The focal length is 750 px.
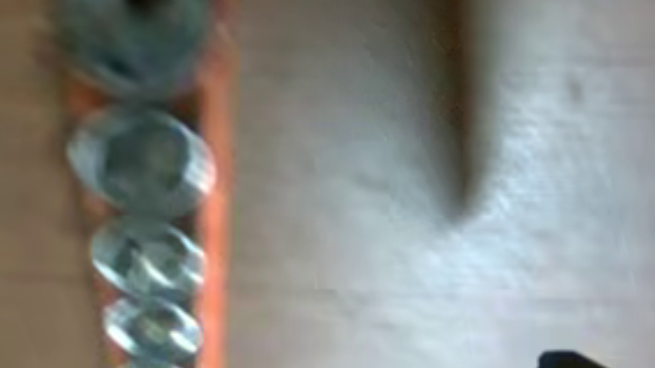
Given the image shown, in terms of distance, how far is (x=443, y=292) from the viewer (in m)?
0.12

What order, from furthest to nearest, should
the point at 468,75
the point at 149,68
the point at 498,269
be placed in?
1. the point at 498,269
2. the point at 468,75
3. the point at 149,68

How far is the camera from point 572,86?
104mm

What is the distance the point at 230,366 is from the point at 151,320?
0.134 ft

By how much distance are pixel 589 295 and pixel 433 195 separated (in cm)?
3.3

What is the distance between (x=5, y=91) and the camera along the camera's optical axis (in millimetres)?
94

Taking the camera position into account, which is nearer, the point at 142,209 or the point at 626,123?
the point at 142,209

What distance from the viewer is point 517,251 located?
0.12 meters

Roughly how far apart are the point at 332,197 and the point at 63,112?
0.04m

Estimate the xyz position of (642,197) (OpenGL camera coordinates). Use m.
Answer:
(0.042, -0.001, -0.117)

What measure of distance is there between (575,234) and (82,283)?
7.5 cm

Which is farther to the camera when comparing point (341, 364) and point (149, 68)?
point (341, 364)

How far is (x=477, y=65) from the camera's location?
0.329 feet

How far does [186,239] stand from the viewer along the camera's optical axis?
8.6 centimetres

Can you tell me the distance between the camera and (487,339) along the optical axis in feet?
0.44

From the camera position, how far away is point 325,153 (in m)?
0.11

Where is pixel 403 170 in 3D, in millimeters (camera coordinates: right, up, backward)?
(10, 2, -110)

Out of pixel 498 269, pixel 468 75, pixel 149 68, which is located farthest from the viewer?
pixel 498 269

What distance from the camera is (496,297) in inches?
5.00

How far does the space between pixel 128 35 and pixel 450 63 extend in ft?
0.15

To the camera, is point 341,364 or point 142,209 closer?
point 142,209

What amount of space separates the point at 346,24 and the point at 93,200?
38 mm

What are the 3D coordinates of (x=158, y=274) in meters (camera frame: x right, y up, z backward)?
(-0.020, -0.011, -0.089)
